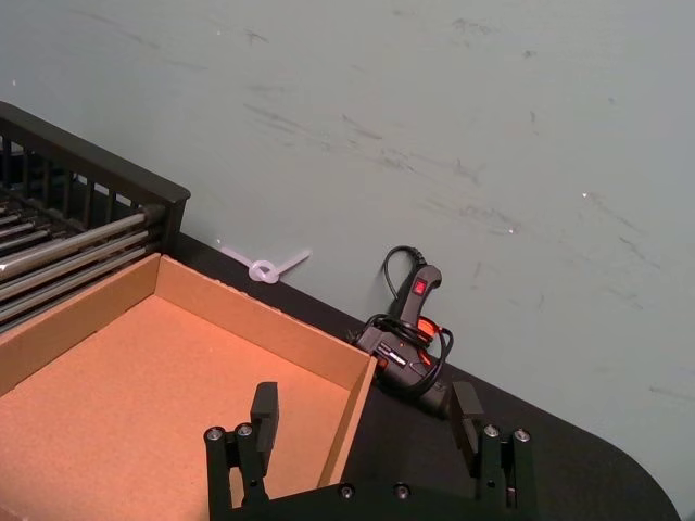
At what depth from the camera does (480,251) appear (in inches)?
14.85

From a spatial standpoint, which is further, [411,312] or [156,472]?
[411,312]

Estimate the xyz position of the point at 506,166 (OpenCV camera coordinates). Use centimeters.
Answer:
(12.7, -8.2, 34.6)

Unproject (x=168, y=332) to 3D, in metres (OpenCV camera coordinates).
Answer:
(-0.143, 0.052, 0.335)

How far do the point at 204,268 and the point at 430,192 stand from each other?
23.1 cm

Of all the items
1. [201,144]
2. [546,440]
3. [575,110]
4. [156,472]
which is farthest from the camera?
[201,144]

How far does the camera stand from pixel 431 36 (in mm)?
330

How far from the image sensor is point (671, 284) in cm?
34.3

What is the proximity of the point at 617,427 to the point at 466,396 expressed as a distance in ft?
1.085

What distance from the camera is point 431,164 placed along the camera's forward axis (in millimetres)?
362

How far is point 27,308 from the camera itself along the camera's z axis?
0.826ft

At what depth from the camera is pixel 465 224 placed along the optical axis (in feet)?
1.222

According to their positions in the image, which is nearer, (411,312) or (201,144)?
(411,312)

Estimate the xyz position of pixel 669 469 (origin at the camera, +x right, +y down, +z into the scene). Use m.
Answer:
(0.303, 0.193, 0.402)

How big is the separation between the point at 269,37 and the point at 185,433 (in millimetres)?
321

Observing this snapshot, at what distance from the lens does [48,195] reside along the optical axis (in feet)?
1.253

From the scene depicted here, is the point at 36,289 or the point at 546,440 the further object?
the point at 546,440

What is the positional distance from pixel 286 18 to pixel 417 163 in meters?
0.164

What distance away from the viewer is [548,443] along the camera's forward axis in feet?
1.251

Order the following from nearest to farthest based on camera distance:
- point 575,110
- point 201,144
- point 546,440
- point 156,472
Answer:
point 156,472 < point 575,110 < point 546,440 < point 201,144

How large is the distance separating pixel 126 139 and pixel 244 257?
0.585 feet

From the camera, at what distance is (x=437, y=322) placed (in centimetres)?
41.5

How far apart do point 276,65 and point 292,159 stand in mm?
81
